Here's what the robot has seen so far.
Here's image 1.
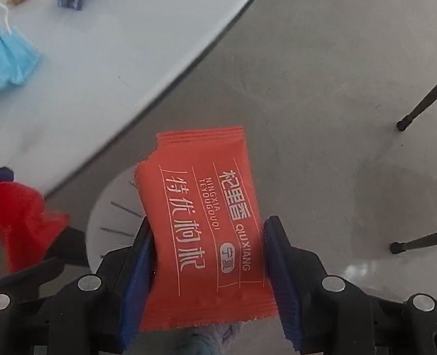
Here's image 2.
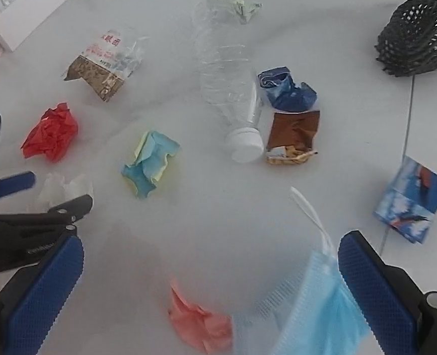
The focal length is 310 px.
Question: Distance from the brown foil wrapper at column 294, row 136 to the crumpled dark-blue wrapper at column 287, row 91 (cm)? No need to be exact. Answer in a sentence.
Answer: The segment joining the crumpled dark-blue wrapper at column 287, row 91 and the brown foil wrapper at column 294, row 136 has a length of 5 centimeters.

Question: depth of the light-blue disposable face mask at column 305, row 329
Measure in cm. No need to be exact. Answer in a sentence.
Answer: In camera coordinates, the light-blue disposable face mask at column 305, row 329 has a depth of 16 centimeters.

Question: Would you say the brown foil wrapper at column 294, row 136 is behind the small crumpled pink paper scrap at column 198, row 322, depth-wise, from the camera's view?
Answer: Yes

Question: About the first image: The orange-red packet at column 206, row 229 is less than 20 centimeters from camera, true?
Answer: Yes

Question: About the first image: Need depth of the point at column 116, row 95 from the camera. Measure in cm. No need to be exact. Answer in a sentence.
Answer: The camera's distance to the point at column 116, row 95 comes out to 24 centimeters.

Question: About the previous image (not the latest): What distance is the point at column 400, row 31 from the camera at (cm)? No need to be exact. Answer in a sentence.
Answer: The picture puts the point at column 400, row 31 at a depth of 102 centimeters.

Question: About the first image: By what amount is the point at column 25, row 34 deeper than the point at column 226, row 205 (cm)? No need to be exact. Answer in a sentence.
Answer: Relative to the point at column 226, row 205, the point at column 25, row 34 is further back by 17 centimeters.

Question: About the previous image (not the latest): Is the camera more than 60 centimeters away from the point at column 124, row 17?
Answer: No

